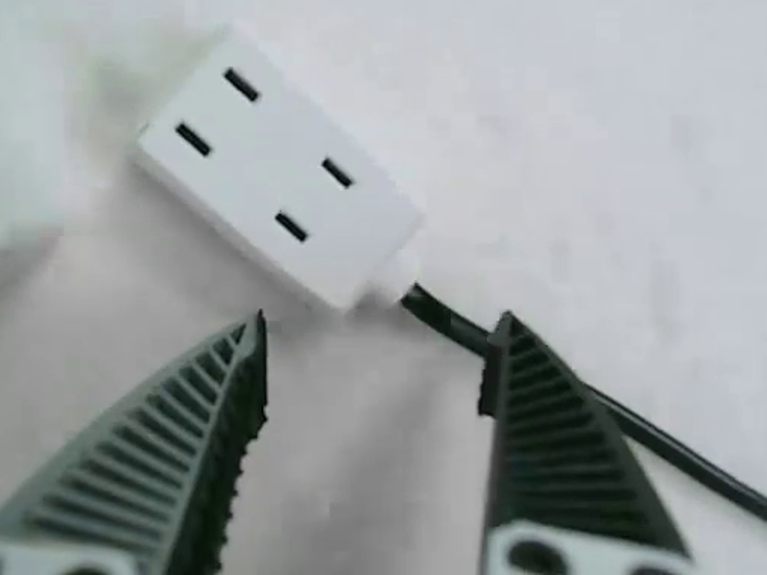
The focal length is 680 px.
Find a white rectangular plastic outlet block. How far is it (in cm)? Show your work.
Location: (276, 191)
Edges: (174, 85), (400, 297)
Apparent size = √((400 − 174)² + (297 − 85)²) = 310 px
True size ≈ 5.9 cm
Depth = focal length × true size ÷ apparent size = 680 × 5.9 ÷ 310 = 12.9 cm
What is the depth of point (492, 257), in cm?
14.5
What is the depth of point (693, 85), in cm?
15.1
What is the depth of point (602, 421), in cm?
9.6
